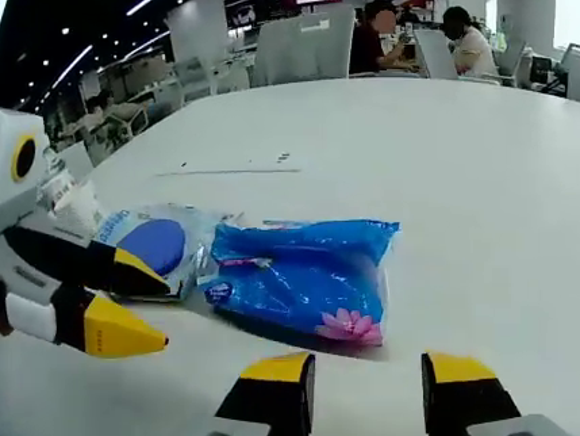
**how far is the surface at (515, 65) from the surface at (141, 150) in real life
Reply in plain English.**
As the crow flies, the surface at (141, 150) to the surface at (515, 65) is 2739 millimeters.

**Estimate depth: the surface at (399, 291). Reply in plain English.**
Judging by eye, the surface at (399, 291) is 189 millimeters from the camera.

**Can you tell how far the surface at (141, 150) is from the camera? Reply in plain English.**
The estimated depth of the surface at (141, 150) from the camera is 679 millimeters.

